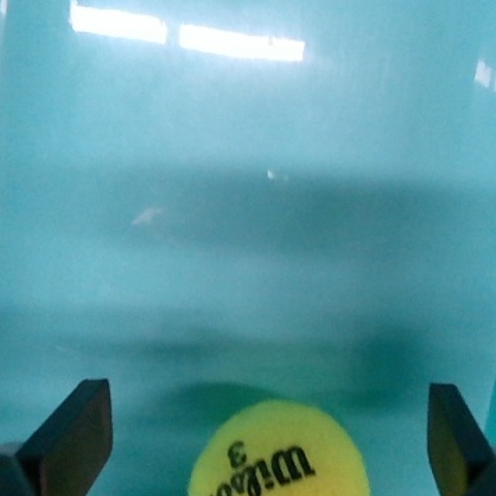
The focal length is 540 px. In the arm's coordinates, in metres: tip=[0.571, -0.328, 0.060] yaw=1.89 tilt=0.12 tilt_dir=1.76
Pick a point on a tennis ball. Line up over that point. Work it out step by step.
Tennis ball: pixel (280, 468)
Going straight down, the gripper lands at: (264, 326)
Offset right in the image ≈ 0.002 m
Offset up in the image ≈ -0.021 m
Image right, in the arm's axes = (cos(yaw), sin(yaw)) = (cos(1.89), sin(1.89)) = (-0.314, 0.949)
Image up, in the arm's axes = (-sin(yaw), cos(yaw)) = (-0.949, -0.314)
Move = offset right × image right + offset up × image up = 0.002 × (-0.314, 0.949) + (-0.021) × (-0.949, -0.314) = (0.019, 0.008) m
Goal = tip + move = (0.571, -0.328) + (0.019, 0.008) = (0.590, -0.320) m
Length of the move = √(0.019² + 0.008²) = 0.021 m
Lined up before the move (within 0.02 m)? 0.021 ≥ 0.02, so no
